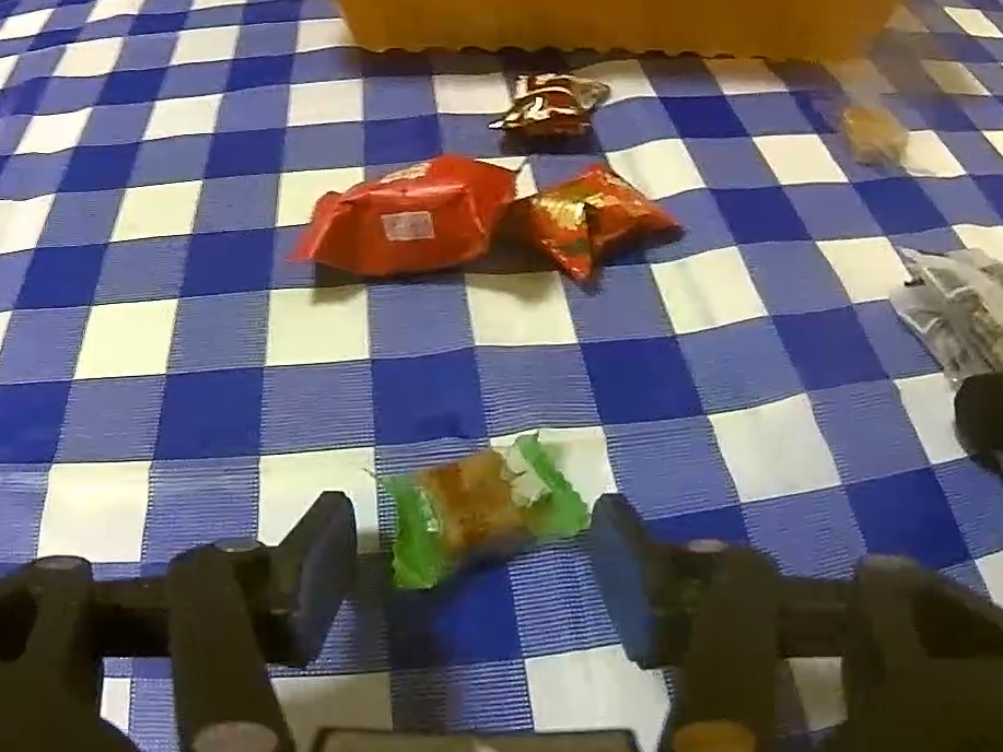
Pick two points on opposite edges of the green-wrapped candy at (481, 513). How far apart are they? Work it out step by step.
True size ≈ 2.2 cm
Edge pixels: (465, 456), (493, 555)
Size in the image = √((493 - 465)² + (555 - 456)²) = 103 px
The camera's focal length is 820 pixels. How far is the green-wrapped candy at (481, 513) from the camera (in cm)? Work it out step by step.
Depth = focal length × true size / size in the image = 820 × 2.2 / 103 = 17.5 cm
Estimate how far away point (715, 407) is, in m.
0.199
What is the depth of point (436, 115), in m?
0.288
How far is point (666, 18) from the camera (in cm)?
29.8
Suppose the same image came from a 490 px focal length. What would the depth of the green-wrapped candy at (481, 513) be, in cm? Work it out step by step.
Depth = focal length × true size / size in the image = 490 × 2.2 / 103 = 10.5 cm
